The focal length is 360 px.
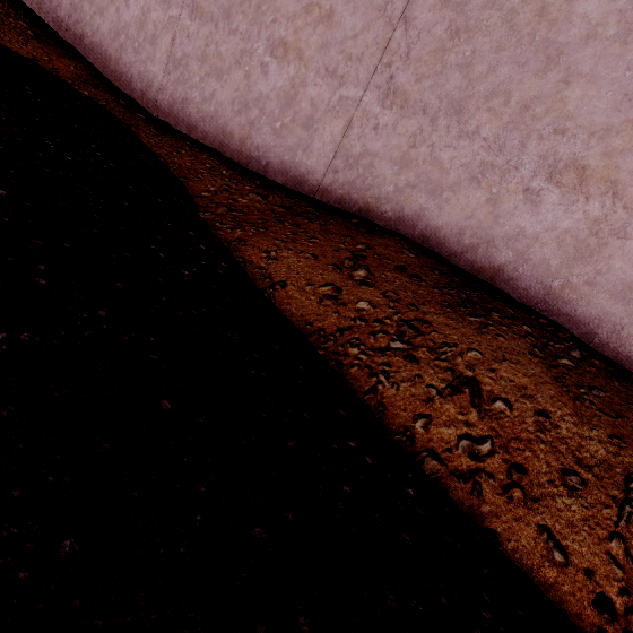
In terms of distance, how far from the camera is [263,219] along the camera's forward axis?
384cm

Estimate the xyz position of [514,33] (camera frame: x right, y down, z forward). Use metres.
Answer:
(1.88, -2.68, 3.40)

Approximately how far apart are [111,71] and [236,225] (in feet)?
20.6

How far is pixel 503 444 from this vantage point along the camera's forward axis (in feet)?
6.59

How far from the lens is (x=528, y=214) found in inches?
136

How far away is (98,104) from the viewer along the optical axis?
6062 mm

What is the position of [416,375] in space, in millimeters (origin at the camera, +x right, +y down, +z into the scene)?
(635, 376, 2291)

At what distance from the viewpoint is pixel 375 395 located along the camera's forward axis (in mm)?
2198

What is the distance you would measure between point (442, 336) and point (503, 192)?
1976mm

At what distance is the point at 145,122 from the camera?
239 inches

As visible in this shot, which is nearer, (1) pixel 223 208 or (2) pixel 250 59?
(1) pixel 223 208

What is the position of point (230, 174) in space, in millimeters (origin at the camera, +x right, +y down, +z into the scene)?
(-1173, -1928, 4914)

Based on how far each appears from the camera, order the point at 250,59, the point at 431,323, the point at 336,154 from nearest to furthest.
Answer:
the point at 431,323
the point at 336,154
the point at 250,59

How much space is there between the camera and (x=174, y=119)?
6.25 meters

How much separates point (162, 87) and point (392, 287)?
608 centimetres

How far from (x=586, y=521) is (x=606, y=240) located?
8.21 ft

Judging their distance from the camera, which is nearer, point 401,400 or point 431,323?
point 401,400

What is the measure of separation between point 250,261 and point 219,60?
4334 mm

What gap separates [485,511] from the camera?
1775mm

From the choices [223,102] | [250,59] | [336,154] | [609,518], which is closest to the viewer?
[609,518]

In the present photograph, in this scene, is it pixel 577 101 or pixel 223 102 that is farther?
pixel 223 102

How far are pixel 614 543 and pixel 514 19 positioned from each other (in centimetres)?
425

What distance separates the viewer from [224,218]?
3.69 m
